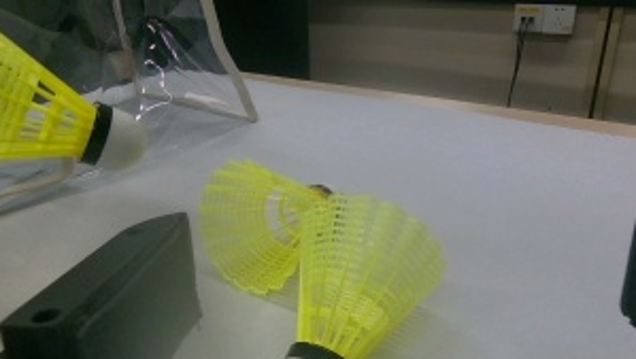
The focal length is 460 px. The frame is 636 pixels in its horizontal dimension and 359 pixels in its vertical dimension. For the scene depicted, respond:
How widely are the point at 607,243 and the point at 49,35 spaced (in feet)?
1.361

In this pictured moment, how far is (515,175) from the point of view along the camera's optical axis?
0.319m

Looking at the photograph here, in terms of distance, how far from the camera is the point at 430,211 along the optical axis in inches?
11.19

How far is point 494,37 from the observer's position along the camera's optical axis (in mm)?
1458

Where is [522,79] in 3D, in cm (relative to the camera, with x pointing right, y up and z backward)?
(66.7, 32.6, -145.5)

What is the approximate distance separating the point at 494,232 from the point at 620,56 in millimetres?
1323

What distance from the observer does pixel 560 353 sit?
0.567ft

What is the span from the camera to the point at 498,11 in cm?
142.2

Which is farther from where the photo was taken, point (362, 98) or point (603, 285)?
point (362, 98)

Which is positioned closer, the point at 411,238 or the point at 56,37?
the point at 411,238

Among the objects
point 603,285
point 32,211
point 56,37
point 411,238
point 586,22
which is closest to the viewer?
point 411,238

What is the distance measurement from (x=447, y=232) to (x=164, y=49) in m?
0.308

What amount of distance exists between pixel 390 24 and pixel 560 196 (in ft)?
4.959

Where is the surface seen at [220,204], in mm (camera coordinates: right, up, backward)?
(-49, -13, -243)

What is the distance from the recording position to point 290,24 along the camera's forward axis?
141.4 cm

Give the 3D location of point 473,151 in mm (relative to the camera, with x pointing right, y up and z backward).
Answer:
(125, 22, -361)

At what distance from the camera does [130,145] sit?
21.3cm

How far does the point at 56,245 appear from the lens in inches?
11.21

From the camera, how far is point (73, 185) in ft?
1.184

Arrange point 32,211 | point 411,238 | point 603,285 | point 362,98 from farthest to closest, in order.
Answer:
point 362,98, point 32,211, point 603,285, point 411,238

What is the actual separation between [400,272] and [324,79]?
1843mm

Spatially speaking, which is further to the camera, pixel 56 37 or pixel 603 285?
pixel 56 37
